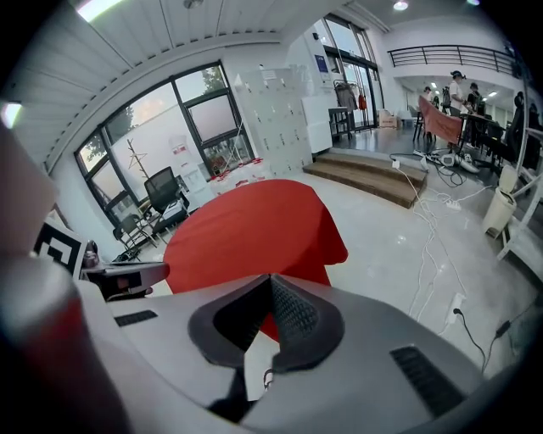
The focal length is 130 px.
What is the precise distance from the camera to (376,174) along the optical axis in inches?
51.51

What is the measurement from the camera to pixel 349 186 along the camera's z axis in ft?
4.780

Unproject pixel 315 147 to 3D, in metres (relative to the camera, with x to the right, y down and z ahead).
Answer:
(0.762, -1.221, 2.081)

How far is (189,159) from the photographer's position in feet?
5.253

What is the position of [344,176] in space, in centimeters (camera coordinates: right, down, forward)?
(93.0, -49.8, 150.9)

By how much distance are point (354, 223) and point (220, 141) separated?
2466 mm

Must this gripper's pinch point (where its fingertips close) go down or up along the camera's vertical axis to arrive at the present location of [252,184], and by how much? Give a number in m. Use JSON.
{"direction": "up", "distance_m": 0.186}

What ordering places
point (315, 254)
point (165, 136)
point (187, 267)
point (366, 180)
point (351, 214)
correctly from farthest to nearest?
point (165, 136), point (366, 180), point (351, 214), point (187, 267), point (315, 254)

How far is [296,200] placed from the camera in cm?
32.9

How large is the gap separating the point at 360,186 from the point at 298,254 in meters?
1.549

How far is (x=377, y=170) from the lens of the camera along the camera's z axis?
1273mm

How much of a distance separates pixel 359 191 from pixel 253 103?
1.822 meters

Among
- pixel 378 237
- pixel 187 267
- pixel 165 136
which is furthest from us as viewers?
pixel 165 136

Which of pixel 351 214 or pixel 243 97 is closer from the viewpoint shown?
pixel 351 214

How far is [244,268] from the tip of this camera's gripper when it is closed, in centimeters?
11.6

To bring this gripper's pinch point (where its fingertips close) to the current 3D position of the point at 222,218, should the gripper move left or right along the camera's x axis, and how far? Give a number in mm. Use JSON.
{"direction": "left", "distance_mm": 144}

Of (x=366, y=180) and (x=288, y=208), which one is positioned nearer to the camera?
(x=288, y=208)

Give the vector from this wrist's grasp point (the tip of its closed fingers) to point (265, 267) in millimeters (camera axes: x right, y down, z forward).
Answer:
(-4, 32, 91)

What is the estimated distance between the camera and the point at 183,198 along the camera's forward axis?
56.40 inches

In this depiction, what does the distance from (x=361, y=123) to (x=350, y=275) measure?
4.709m

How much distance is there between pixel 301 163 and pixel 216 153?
1.589 m

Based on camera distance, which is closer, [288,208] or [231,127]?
[288,208]

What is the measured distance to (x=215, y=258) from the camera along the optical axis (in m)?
0.246

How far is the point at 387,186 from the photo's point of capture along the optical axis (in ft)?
3.565

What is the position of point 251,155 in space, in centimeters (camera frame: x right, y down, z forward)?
(-43.2, -121.0, 244.9)

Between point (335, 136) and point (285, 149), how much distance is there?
1.666 m

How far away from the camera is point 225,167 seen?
2344 millimetres
